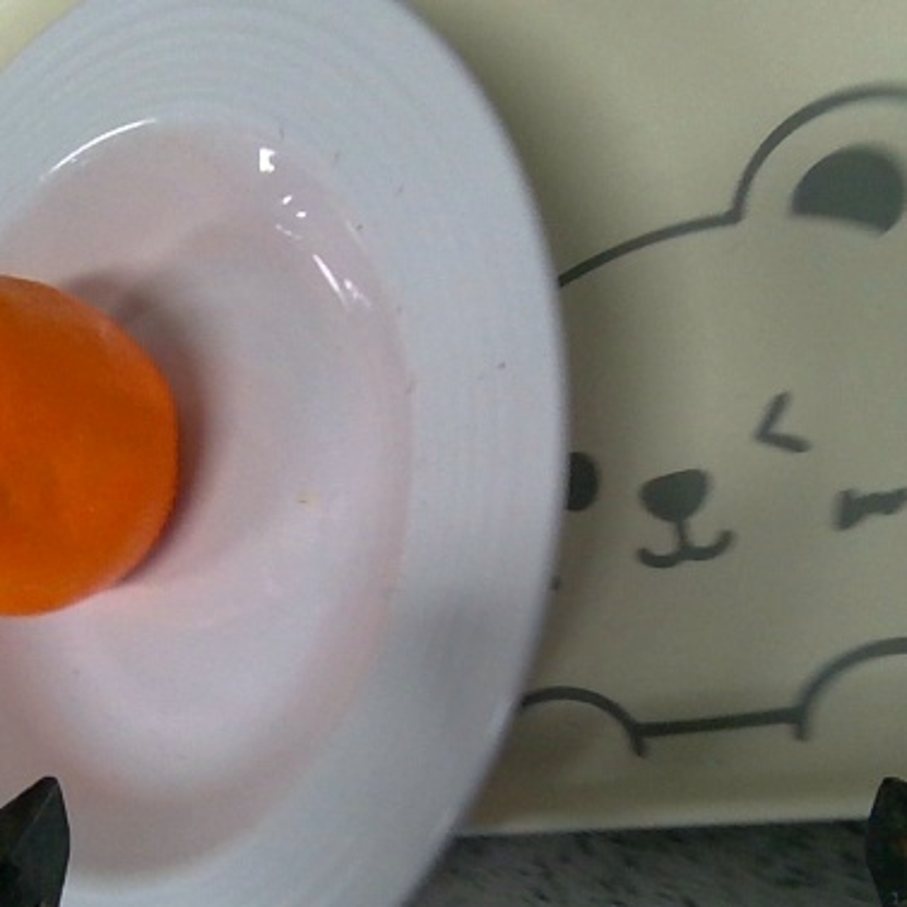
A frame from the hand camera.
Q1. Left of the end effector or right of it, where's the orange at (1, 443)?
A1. left

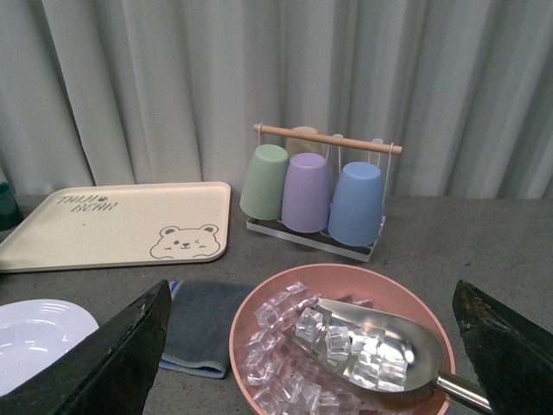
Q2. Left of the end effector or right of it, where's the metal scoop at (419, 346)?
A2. right

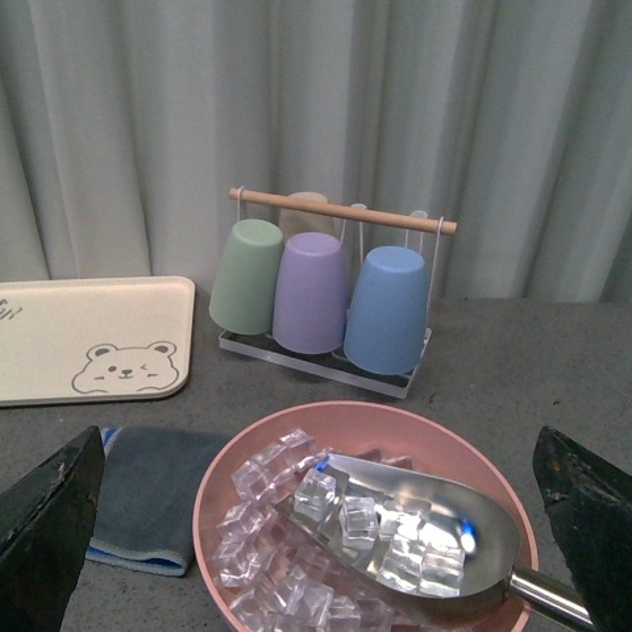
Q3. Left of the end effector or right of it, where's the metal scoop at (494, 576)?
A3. right

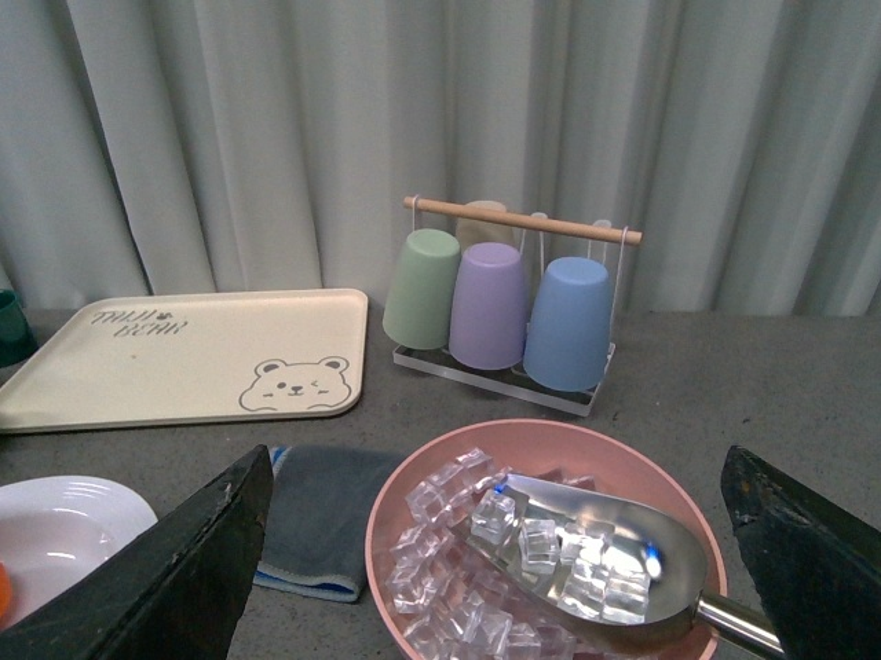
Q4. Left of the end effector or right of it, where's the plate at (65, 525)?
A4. left

